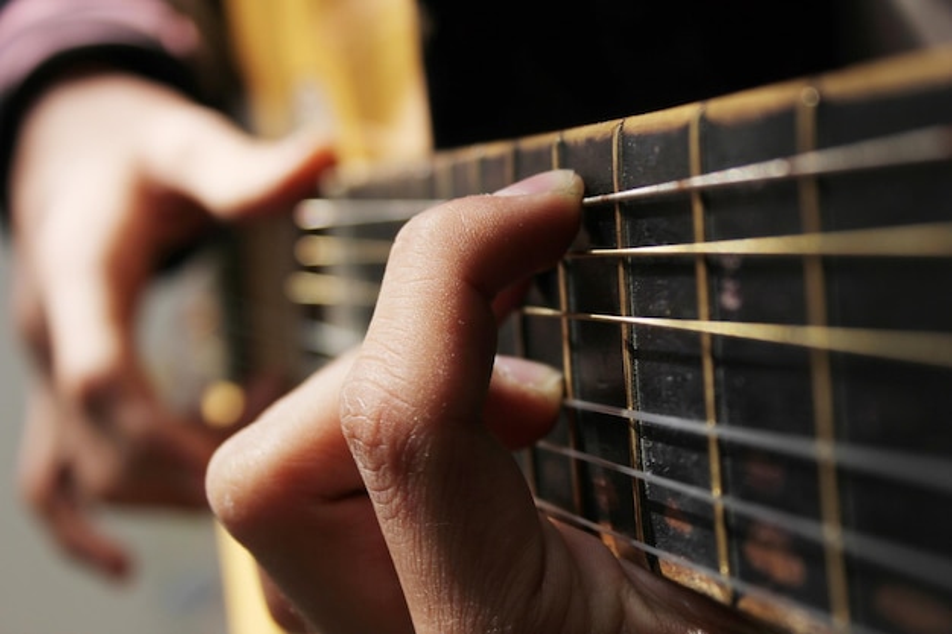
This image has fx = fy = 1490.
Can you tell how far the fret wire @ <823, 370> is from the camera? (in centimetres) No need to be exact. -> about 13 cm
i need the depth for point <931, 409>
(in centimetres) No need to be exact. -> about 12 cm
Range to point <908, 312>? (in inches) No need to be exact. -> about 5 in
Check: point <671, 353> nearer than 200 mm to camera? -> yes
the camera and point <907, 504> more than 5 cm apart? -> yes
